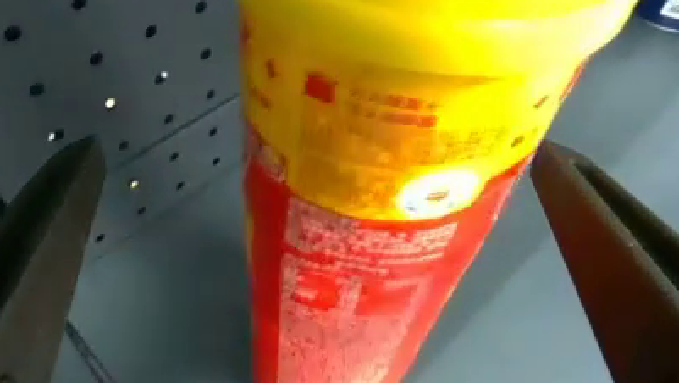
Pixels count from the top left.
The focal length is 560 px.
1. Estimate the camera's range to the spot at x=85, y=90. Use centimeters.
22.4
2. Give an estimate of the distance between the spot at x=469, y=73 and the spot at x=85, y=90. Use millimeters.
191
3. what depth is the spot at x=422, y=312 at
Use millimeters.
153
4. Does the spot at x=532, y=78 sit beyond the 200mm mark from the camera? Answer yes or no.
no
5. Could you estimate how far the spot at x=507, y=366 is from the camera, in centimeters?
27.2
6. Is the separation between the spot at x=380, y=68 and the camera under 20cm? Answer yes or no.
yes
